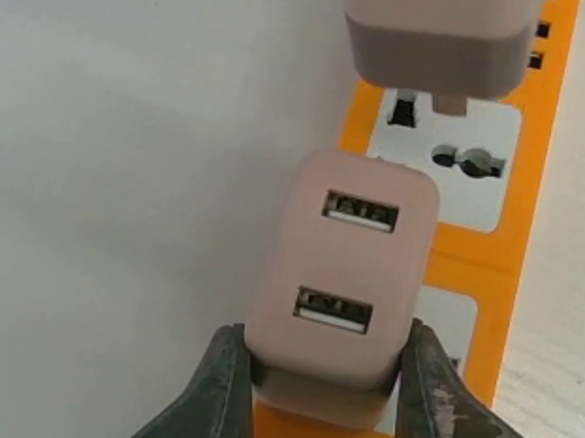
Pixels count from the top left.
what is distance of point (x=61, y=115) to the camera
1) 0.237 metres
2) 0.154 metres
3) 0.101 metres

1

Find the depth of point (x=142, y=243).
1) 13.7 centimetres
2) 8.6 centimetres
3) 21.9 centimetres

3

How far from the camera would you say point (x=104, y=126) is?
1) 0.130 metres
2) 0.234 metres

2

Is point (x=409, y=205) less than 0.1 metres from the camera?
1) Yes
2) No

2

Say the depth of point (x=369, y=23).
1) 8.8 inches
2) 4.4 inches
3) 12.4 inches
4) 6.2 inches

2

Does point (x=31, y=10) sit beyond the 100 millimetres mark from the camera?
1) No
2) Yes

2

